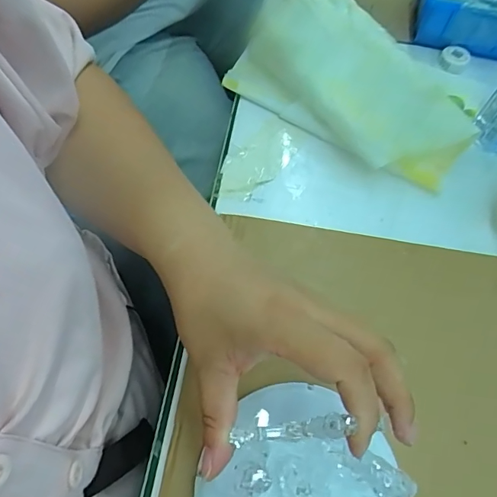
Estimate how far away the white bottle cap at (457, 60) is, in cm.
46.8
